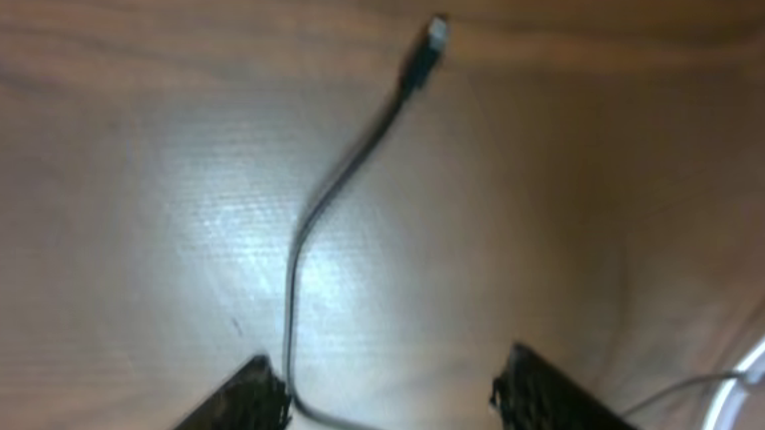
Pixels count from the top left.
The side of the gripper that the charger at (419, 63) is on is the right.
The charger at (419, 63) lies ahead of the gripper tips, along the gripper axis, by 14cm.
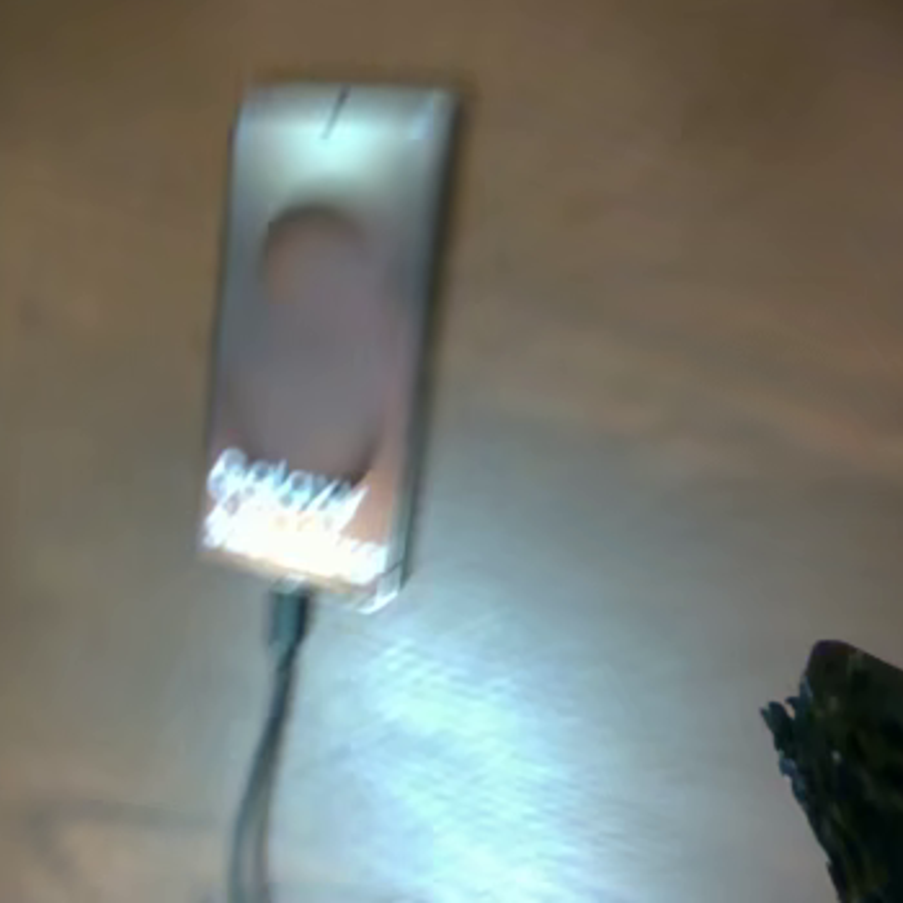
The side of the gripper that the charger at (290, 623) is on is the left.
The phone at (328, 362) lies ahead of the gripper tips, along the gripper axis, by 20cm.
